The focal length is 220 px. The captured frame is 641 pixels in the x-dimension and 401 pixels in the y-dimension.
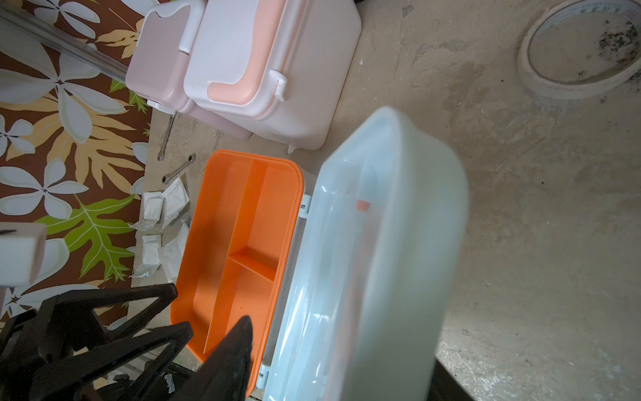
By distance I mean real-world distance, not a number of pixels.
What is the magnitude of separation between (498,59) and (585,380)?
11.74 inches

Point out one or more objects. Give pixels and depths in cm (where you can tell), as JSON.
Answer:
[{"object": "tape roll", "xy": [579, 48], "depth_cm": 22.1}, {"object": "light blue lid", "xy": [381, 226]}]

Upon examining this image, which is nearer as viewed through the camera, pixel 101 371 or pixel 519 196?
pixel 101 371

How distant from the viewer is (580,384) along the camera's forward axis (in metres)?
0.19

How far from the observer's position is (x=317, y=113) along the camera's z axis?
319mm

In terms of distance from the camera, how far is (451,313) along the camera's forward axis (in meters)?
0.24

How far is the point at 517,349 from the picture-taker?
0.21 metres

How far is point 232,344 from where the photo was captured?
77 millimetres

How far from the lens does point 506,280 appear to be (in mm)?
224

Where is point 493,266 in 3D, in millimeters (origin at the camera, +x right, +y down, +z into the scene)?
(180, 64, 231)

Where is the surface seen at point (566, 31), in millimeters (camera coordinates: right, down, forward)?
(251, -159, 227)

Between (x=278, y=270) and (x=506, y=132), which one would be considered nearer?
(x=278, y=270)

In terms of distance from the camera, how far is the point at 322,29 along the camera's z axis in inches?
10.89

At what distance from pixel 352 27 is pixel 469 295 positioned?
35.7 cm

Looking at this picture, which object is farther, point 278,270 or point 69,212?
point 69,212

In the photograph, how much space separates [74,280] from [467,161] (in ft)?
2.93

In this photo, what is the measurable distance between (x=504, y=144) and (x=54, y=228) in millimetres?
923

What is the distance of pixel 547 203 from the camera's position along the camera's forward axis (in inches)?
8.55
